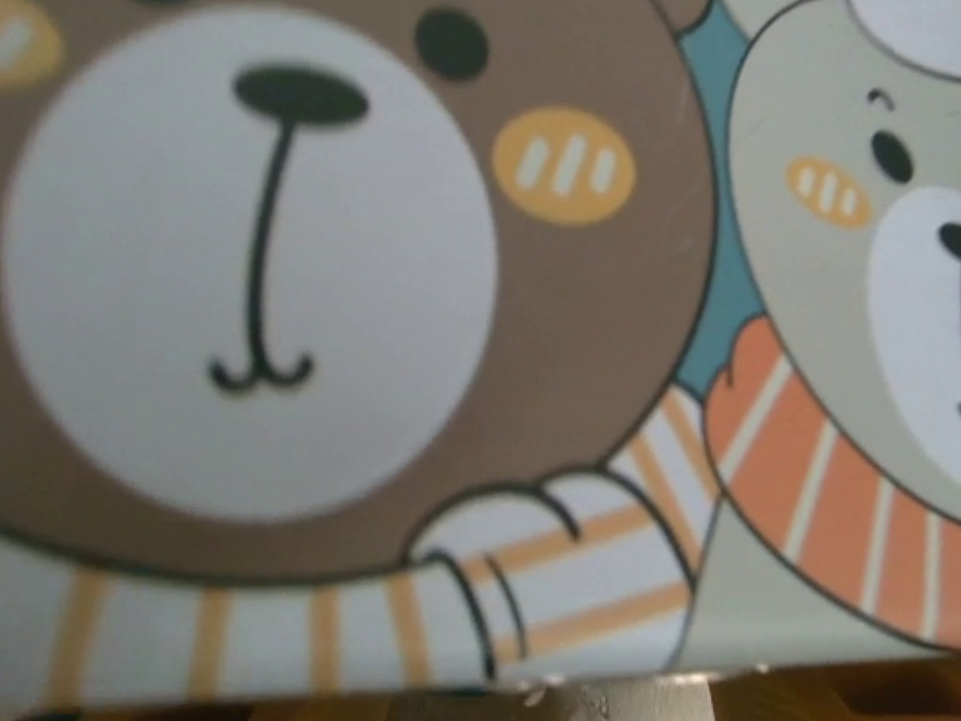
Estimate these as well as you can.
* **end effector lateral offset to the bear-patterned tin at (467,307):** 0.5 cm to the left
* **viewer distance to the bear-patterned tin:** 4.2 cm
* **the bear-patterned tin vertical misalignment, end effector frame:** 5.6 cm up
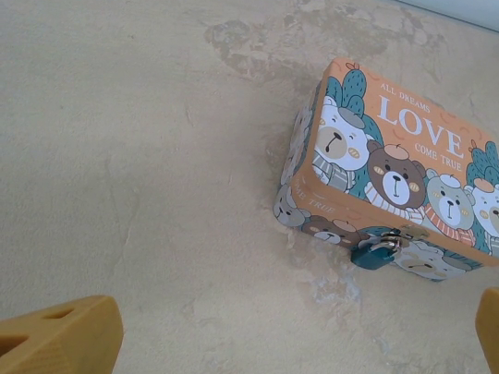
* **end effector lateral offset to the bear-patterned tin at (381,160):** 6.1 cm to the right
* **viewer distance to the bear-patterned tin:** 25.4 cm
